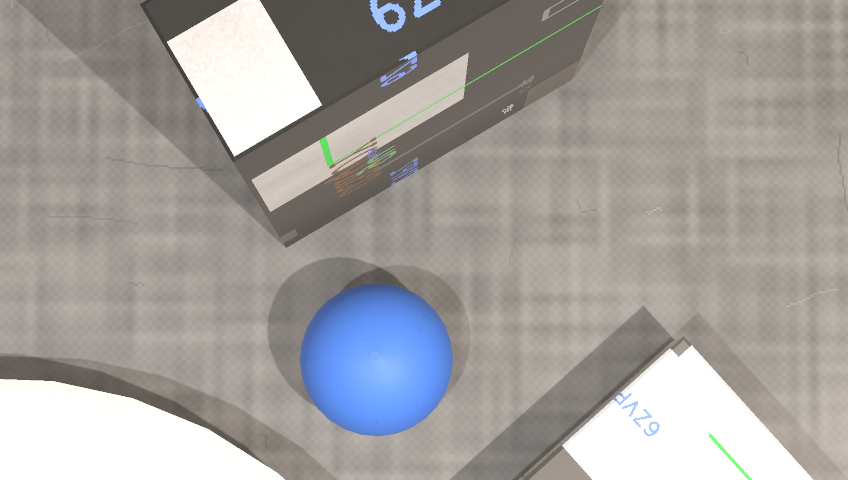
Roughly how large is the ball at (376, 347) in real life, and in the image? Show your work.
Real span ≈ 3.9 cm
Endpoints: (376, 283), (376, 435)
Span in the image = 435 − 283 = 152 px
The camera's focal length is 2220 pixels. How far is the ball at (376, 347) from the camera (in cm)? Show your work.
Distance from the camera = focal length × real span / span in the image = 2220 × 3.9 / 152 = 57.0 cm
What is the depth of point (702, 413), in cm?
56.7
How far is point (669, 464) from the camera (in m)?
0.566
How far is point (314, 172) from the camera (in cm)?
50.0
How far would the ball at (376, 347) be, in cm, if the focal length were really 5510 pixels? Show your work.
Distance from the camera = focal length × real span / span in the image = 5510 × 3.9 / 152 = 141.4 cm
